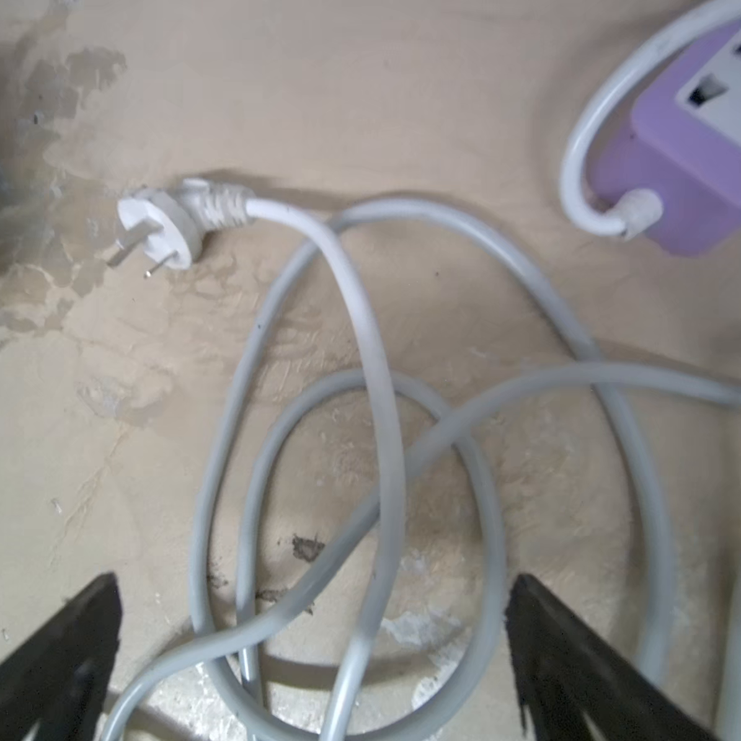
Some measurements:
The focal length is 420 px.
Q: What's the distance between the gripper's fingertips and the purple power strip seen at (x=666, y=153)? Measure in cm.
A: 15.9 centimetres.
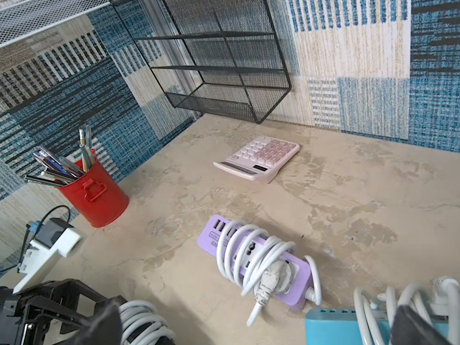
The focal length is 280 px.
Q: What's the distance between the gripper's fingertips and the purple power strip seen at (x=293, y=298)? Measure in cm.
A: 24.2 centimetres.
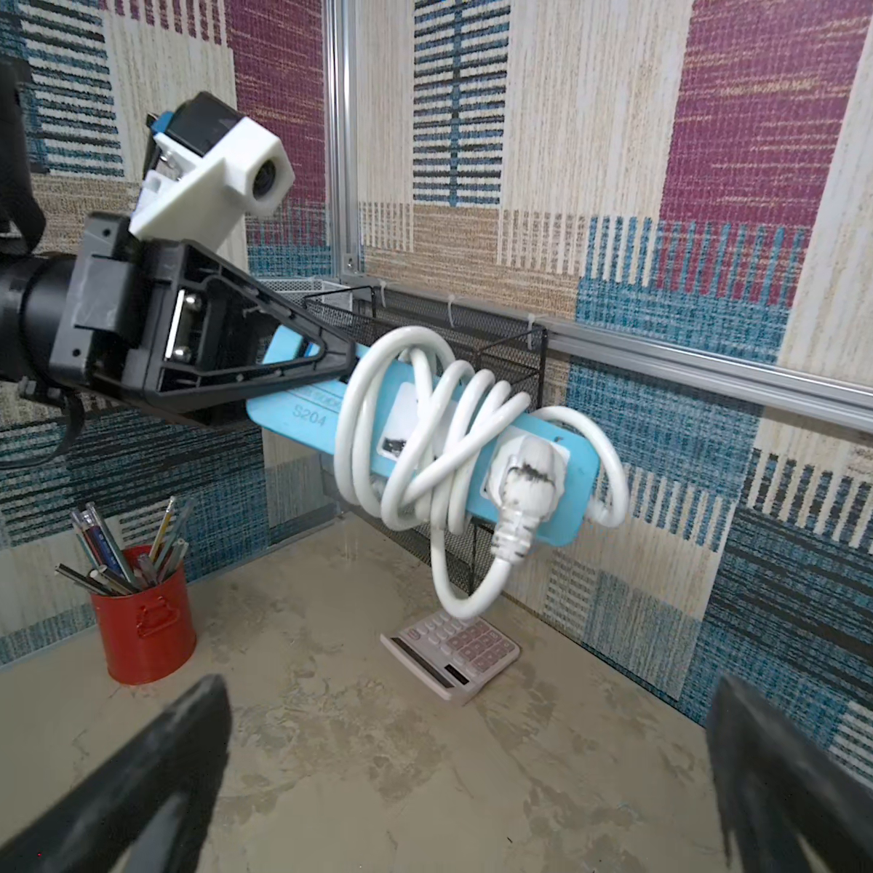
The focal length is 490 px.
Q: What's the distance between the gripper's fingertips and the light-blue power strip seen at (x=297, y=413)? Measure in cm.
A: 16.2 centimetres.
